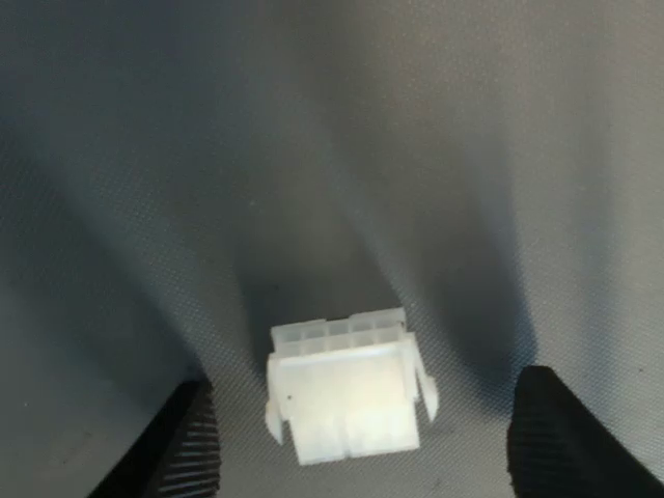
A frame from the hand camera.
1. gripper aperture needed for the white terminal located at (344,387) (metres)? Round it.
Best guess: 0.03 m.
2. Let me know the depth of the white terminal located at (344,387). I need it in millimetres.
About 112 mm from the camera.
